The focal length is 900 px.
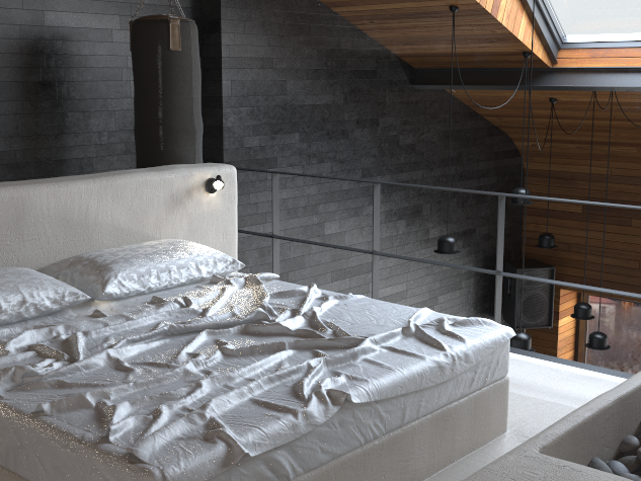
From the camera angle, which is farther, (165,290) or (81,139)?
(81,139)

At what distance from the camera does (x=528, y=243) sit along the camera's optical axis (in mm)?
10346

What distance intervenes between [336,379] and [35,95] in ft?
11.9

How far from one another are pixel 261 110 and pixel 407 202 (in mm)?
2167

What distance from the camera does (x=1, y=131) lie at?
18.1 feet

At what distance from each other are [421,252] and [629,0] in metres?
3.12

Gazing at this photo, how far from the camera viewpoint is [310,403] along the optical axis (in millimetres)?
2659

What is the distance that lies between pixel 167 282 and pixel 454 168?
5.52m

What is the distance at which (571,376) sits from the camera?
4853 mm

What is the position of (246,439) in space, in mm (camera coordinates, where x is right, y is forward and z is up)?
(-201, 2446, -543)

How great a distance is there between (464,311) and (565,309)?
4.81 ft

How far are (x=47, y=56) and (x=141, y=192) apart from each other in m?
1.72

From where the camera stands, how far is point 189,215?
15.7 ft

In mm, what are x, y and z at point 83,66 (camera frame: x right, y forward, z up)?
(-1569, 5918, 1153)

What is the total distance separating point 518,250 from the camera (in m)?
10.4

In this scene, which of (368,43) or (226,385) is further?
(368,43)

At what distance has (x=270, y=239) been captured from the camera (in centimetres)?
722

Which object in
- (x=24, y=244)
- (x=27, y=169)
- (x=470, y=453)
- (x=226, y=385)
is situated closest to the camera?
(x=226, y=385)

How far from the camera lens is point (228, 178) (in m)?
4.95

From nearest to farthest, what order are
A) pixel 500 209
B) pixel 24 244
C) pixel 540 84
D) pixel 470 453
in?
pixel 470 453
pixel 24 244
pixel 500 209
pixel 540 84

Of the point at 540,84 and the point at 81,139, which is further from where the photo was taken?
the point at 540,84

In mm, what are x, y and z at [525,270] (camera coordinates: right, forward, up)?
(2202, 9701, -327)

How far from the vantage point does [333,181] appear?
772cm
